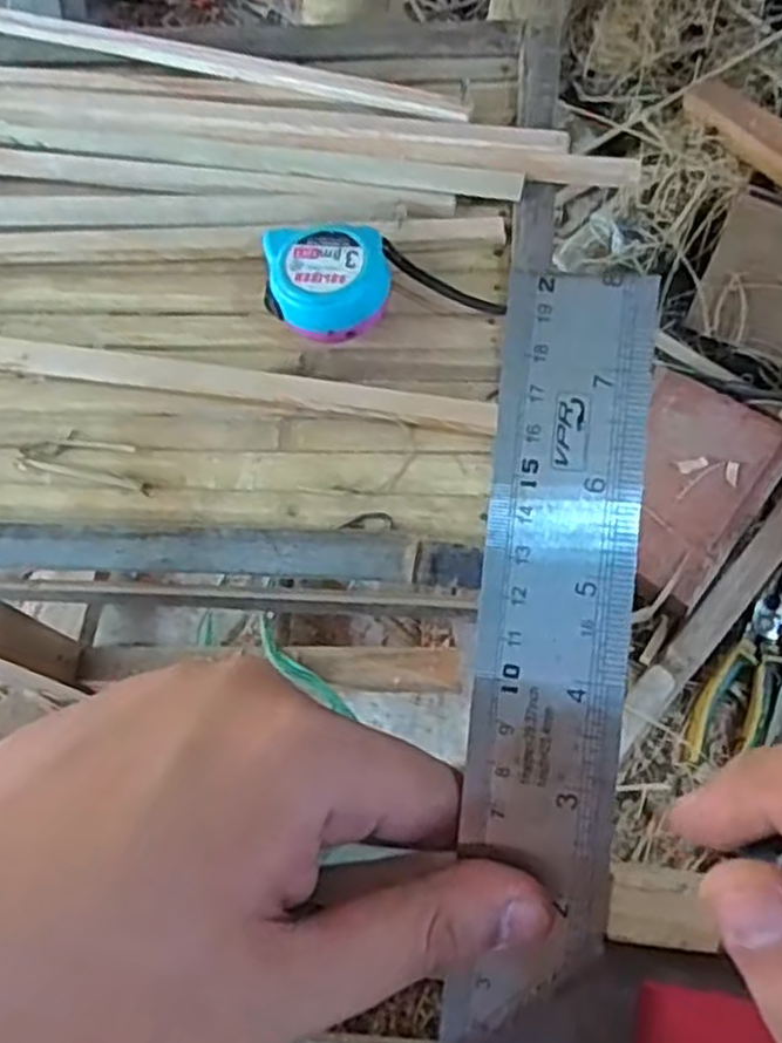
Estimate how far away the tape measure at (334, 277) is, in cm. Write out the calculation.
Edge pixels: (265, 283), (391, 283)
True size ≈ 6.3 cm
Apparent size = 391 - 265 = 126 px
Focal length ≈ 870 px
Distance from the camera = focal length × true size / apparent size = 870 × 6.3 / 126 = 43.5 cm
